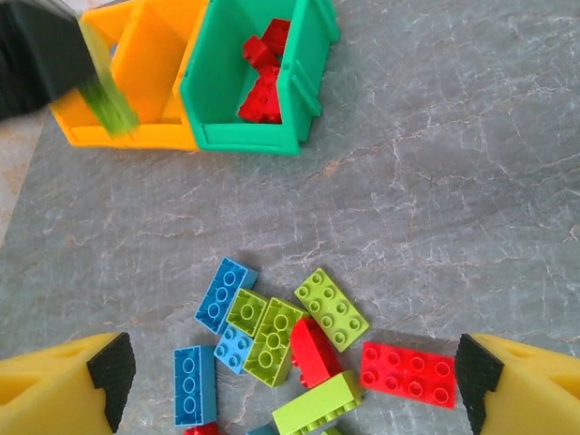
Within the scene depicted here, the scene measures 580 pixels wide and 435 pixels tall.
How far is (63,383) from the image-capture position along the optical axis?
0.067 m

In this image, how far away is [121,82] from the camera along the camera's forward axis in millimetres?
422

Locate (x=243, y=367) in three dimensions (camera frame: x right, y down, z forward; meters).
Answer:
(-0.039, 0.124, 0.305)

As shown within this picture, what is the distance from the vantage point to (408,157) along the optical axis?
12.41 inches

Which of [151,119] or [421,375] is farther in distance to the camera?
[151,119]

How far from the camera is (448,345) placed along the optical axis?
263mm

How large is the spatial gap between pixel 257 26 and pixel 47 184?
0.406 meters

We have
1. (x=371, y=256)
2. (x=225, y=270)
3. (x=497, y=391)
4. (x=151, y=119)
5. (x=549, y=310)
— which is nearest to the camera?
(x=497, y=391)

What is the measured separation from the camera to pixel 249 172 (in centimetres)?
39.0

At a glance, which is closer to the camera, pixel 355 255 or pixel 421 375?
pixel 421 375

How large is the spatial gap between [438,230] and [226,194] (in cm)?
21.8

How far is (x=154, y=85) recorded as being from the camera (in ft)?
1.512

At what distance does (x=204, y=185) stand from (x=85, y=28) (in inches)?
8.09

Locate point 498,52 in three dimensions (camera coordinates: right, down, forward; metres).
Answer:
(0.178, -0.141, 0.306)

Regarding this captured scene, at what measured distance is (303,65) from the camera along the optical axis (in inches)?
12.84

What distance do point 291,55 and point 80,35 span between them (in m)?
0.156

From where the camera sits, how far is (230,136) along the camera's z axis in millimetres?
362
